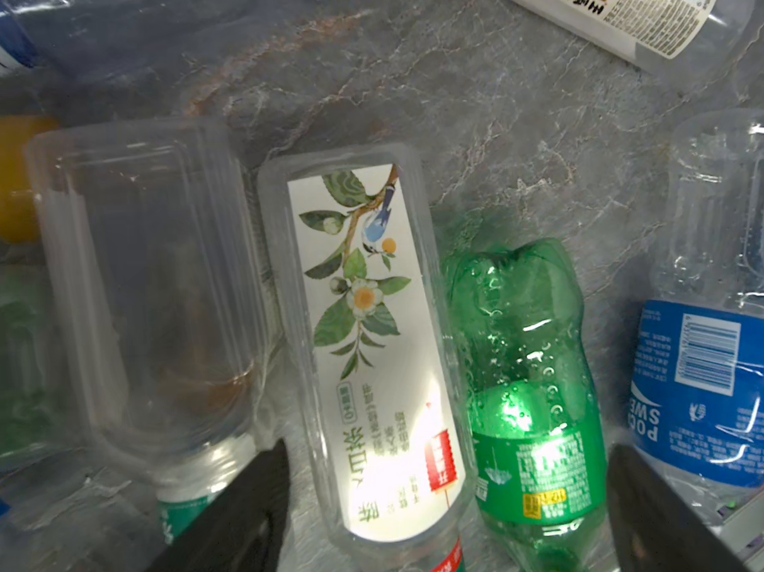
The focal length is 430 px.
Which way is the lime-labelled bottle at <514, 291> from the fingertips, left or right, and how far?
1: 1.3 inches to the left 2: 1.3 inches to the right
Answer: 2
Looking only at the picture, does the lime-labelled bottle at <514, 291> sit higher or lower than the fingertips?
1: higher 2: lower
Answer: 1
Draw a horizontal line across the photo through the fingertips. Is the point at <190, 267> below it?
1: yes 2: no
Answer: 2
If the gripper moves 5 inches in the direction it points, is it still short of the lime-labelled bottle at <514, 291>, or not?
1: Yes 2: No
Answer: 2
